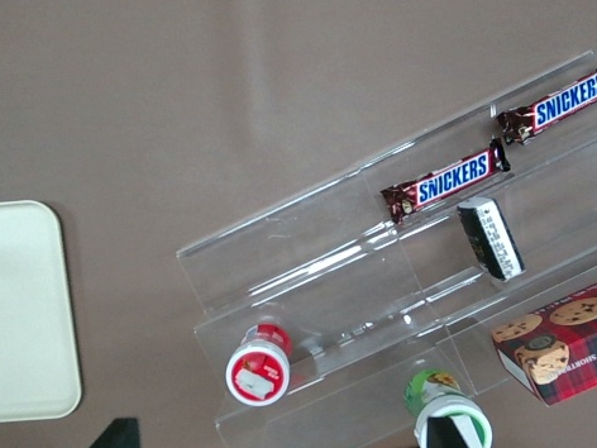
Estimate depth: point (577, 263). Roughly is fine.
About 55 centimetres from the camera.

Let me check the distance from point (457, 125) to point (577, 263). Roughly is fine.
approx 21 centimetres

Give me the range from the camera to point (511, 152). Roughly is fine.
Point (511, 152) sits about 56 centimetres away.

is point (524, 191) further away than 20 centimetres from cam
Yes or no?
Yes

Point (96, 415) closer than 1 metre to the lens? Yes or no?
Yes

